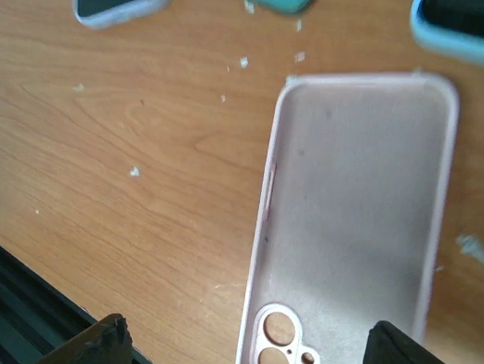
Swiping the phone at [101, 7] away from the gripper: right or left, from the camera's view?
Left

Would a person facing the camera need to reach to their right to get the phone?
Yes

